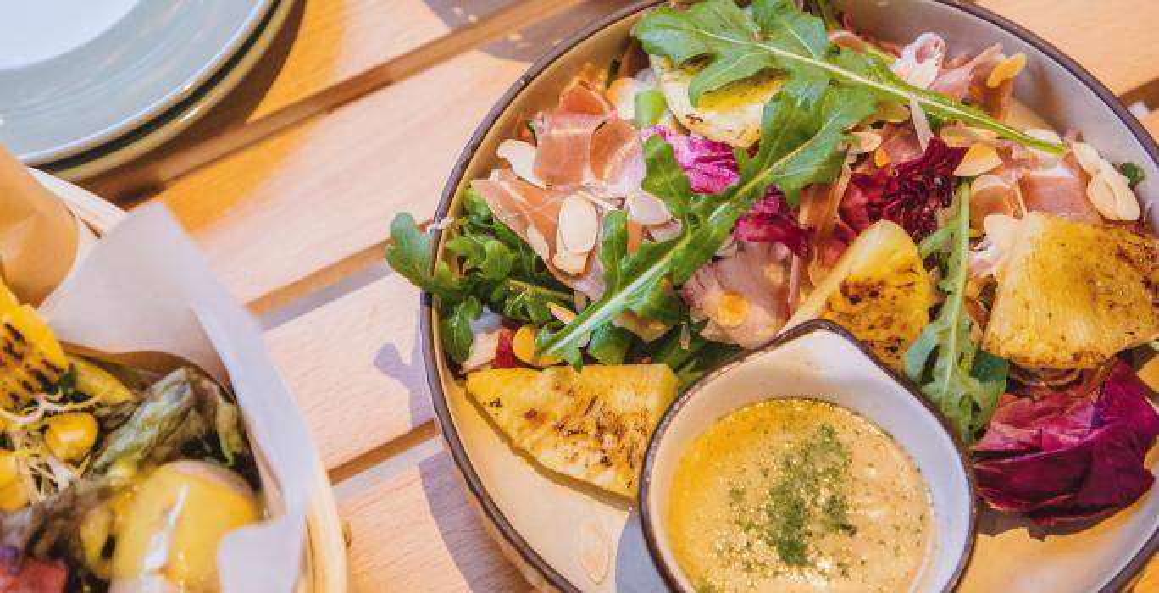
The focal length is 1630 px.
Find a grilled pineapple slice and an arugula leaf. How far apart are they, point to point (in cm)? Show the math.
Grilled pineapple slice: pixel (580, 415), depth ≈ 50.9 cm
Arugula leaf: pixel (714, 219), depth ≈ 50.6 cm
Difference in the image plane ≈ 7.4 cm
Depth difference = 50.9 - 50.6 = 0.3 cm
Straight-line distance = sqrt(difference in the image plane^2 + depth difference^2) = sqrt(7.4^2 + 0.3^2) = 7.4 cm
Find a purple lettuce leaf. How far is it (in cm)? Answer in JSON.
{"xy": [700, 160], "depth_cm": 52.7}
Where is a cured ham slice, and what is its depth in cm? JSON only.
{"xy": [537, 224], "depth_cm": 52.3}
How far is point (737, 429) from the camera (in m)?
0.497
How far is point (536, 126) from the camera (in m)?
0.541
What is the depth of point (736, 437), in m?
0.496
